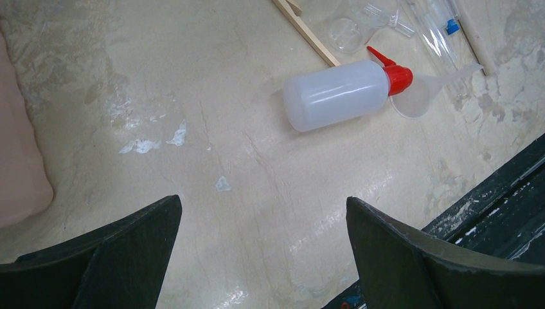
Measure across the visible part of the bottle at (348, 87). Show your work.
Actual size ≈ 14.2 cm
Opposite edges: (287, 113), (401, 66)
Size in the image = sqrt((401 - 287)^2 + (113 - 66)^2) = 123 px
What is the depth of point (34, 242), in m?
0.27
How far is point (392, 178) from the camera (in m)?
0.34
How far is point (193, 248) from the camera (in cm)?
29.3
